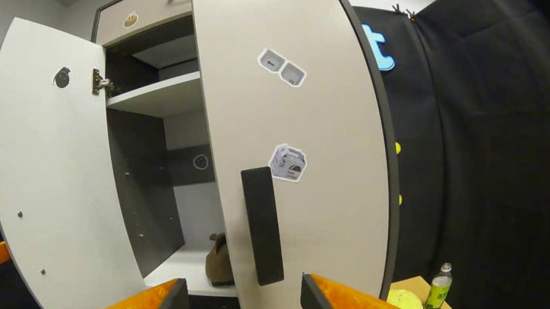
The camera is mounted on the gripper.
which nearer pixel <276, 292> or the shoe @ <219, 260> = pixel <276, 292>
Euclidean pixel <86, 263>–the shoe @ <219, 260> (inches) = 10
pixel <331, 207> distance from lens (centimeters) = 33
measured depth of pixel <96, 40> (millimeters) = 360
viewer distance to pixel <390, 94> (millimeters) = 980
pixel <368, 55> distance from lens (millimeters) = 349
